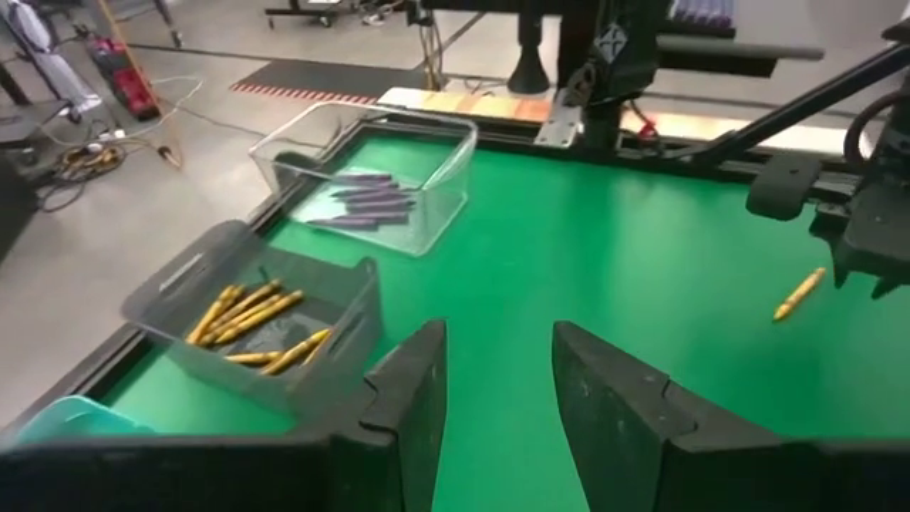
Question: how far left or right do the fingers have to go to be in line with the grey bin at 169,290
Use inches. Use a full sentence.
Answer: The TCP must translate sideways to align with the grey bin at 169,290, by 11.1 inches to the left.

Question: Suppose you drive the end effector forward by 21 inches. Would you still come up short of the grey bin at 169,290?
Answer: No.

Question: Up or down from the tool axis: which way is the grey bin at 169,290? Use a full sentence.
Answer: To aim directly at the grey bin at 169,290, the end effector must shift, in its own frame, down.

